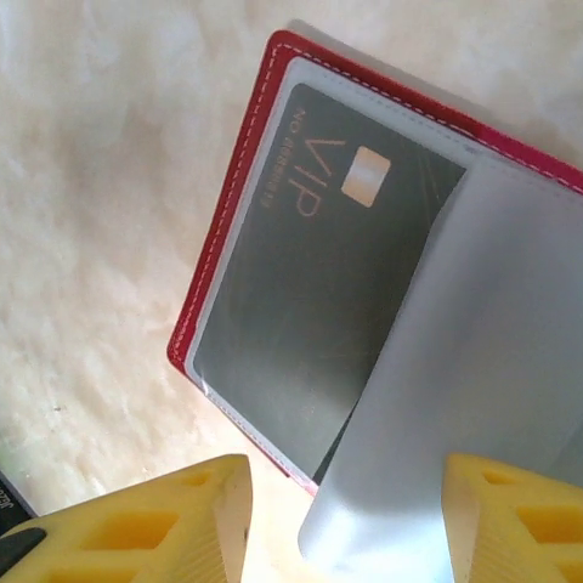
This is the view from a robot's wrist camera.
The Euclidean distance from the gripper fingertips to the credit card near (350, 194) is 2.3 in.
